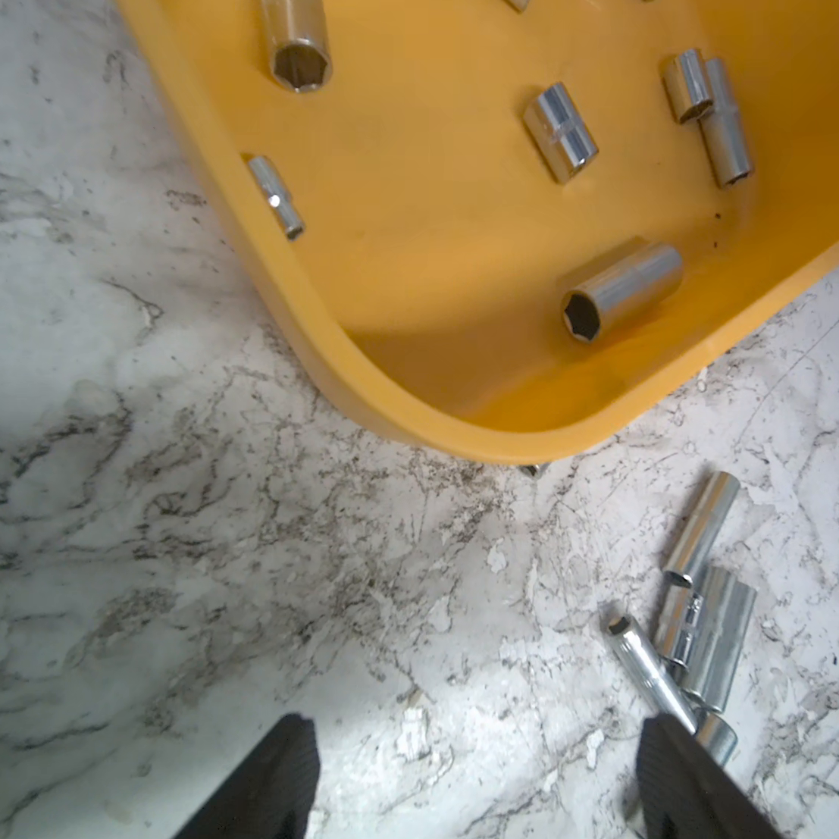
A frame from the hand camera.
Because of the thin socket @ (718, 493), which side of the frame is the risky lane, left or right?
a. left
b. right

b

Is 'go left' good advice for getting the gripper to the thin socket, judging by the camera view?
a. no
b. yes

a

